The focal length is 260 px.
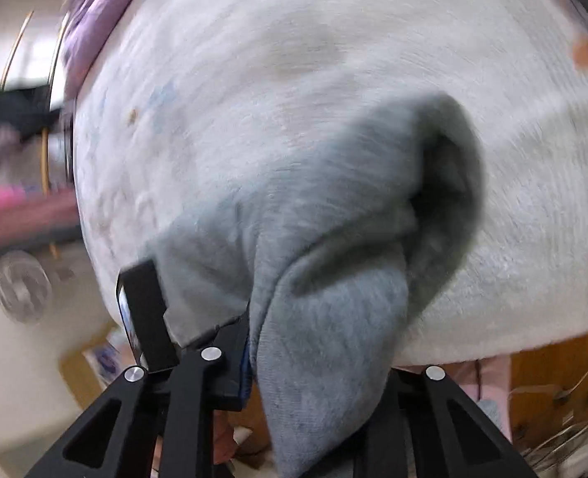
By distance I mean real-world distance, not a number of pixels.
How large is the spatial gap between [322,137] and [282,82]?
7.2cm

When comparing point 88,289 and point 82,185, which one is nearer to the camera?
point 82,185

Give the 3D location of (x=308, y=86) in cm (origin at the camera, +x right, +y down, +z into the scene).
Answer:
(1.4, -14.0, 20.5)

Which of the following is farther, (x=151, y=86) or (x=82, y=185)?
(x=82, y=185)

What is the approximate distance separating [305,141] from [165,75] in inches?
10.14

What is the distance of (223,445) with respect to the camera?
156 millimetres

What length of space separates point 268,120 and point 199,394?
0.235 m

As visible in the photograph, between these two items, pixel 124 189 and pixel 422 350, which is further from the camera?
pixel 124 189

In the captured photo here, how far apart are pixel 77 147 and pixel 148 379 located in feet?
2.700

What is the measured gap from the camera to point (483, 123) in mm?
150

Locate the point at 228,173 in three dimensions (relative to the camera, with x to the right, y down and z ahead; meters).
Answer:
(-0.071, -0.072, 0.265)

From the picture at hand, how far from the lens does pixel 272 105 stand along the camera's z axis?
0.740ft

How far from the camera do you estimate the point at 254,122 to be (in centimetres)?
23.9

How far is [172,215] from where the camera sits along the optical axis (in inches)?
12.79

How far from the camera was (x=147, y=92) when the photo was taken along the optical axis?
12.20 inches

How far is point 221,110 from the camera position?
25.6 centimetres

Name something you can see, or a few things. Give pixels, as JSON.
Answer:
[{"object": "purple cloth", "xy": [90, 35]}, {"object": "rack", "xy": [32, 138]}]

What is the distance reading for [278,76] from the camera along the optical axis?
0.215m
